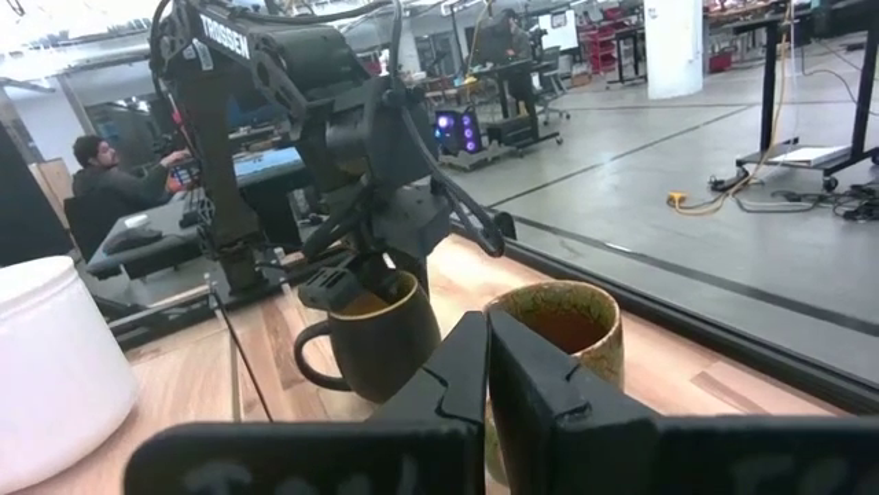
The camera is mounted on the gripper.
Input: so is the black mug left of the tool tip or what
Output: yes
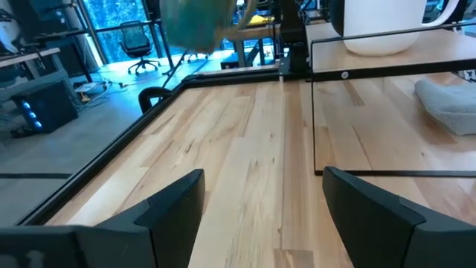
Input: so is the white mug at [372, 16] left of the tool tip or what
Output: no
